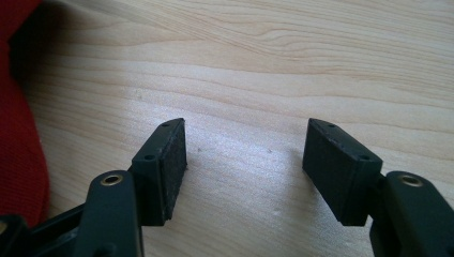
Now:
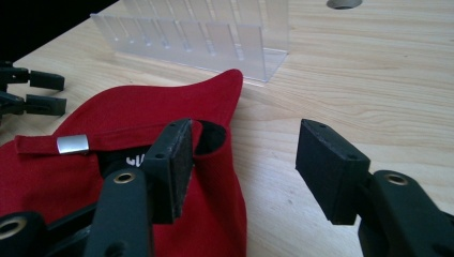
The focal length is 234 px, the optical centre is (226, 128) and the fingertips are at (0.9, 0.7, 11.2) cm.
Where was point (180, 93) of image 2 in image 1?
out of view
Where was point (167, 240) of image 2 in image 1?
out of view
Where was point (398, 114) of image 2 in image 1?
[309, 34]
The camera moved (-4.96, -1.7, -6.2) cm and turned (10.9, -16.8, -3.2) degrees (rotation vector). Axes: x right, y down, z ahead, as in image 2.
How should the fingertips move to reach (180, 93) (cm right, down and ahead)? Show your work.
In image 1: out of view, so can't triangulate
Estimated depth: about 26.6 cm
Right of the camera = (x - centre x) * depth / focal length = (180 - 226) * 26.6 / 234 = -5.2 cm
Down from the camera = (y - centre y) * depth / focal length = (93 - 128) * 26.6 / 234 = -4.0 cm
From the fingertips = (right, down, depth) - fingertips = (-5.2, -4.0, 26.6) - (0.9, 0.7, 11.2) = (-6.1, -4.7, 15.4) cm
Between the fingers? no
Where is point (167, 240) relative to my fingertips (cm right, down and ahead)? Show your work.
In image 1: out of view, so can't triangulate
Estimated depth: about 14.8 cm
Right of the camera = (x - centre x) * depth / focal length = (167 - 226) * 14.8 / 234 = -3.7 cm
Down from the camera = (y - centre y) * depth / focal length = (240 - 128) * 14.8 / 234 = 7.1 cm
From the fingertips = (right, down, depth) - fingertips = (-3.7, 7.1, 14.8) - (0.9, 0.7, 11.2) = (-4.6, 6.4, 3.6) cm
Between the fingers? no
